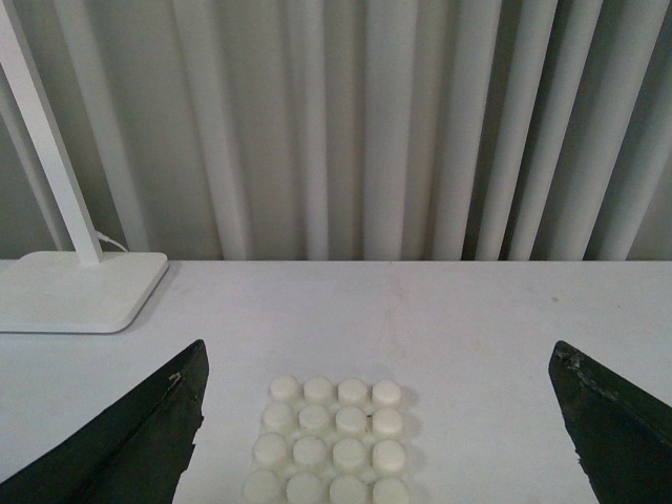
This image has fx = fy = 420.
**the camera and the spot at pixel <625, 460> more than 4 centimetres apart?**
yes

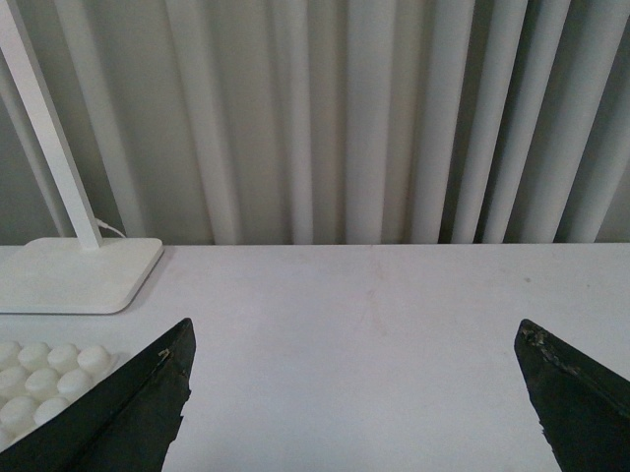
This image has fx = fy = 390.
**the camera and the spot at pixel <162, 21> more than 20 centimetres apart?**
yes

